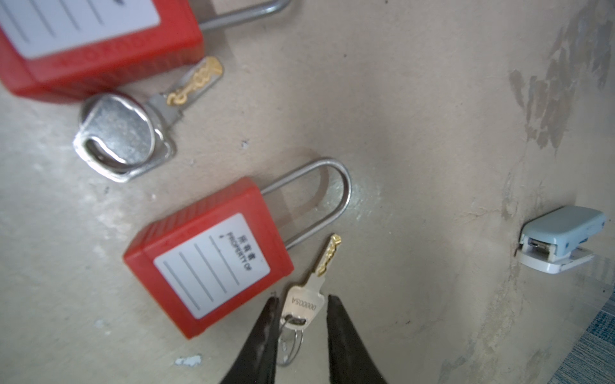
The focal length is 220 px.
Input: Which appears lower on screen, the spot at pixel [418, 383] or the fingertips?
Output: The spot at pixel [418, 383].
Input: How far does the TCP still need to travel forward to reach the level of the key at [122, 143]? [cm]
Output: 1.0 cm.
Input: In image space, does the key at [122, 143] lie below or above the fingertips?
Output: Above.
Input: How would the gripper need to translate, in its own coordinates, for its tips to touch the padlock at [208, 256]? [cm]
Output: Left: 3.2 cm; up: 3.5 cm; back: 0.5 cm.
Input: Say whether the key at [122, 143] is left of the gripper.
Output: Yes.
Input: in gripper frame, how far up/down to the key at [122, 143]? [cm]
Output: Up: 6.8 cm.
